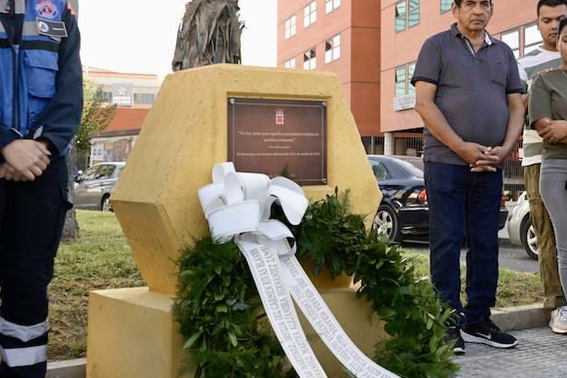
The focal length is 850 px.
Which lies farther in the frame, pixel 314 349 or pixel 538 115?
pixel 538 115

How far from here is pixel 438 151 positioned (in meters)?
5.20

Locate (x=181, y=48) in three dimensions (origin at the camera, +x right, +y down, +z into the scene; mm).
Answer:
(-733, -1032, 6247)

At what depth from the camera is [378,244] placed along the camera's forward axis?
3.95 metres

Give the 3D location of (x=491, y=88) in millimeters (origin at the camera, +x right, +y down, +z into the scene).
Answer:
(1309, -633, 5220)

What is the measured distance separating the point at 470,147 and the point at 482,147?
9 cm

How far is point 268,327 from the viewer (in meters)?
3.73

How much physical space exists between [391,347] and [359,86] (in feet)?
130

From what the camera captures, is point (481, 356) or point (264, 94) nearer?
point (264, 94)

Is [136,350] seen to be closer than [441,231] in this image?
Yes

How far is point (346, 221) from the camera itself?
398 cm

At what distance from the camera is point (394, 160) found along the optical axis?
13.6 m

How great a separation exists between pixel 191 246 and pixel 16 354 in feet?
2.67

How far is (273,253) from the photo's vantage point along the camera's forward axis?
371cm

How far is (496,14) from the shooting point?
1062 inches

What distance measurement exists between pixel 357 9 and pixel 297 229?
131ft

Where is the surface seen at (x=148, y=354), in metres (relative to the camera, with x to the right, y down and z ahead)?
(-0.58, 0.71, 3.85)

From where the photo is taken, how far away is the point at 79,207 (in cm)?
2859

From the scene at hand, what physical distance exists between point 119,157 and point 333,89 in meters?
69.5

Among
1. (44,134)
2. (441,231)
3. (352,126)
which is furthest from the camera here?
(441,231)

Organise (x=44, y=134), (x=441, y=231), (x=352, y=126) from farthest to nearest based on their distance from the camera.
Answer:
(x=441, y=231), (x=352, y=126), (x=44, y=134)

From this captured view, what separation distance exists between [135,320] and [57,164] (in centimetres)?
80

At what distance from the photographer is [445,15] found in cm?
3115
